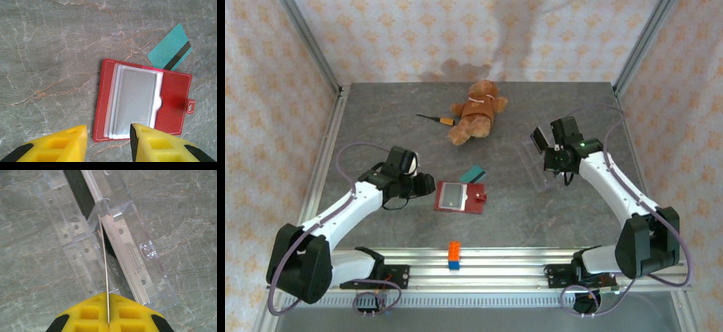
<question>How far left or right, up or down, and forward or back must the fingertips move to reach the teal card seen at (168,49)? Tell me briefly.</question>
<answer>It needs 9.1 cm to the right, 2.8 cm up and 13.9 cm forward.</answer>
<question>Please estimate how far the card holder seen at (173,101) lies ahead of the gripper tips along its pointing axis. Tell me briefly.</question>
<answer>Around 10.8 cm to go.</answer>
<question>Estimate how far the card holder seen at (173,101) sits to the left or right of the gripper tips. Tell me briefly.</question>
<answer>Best guess: 10.2 cm to the right.</answer>
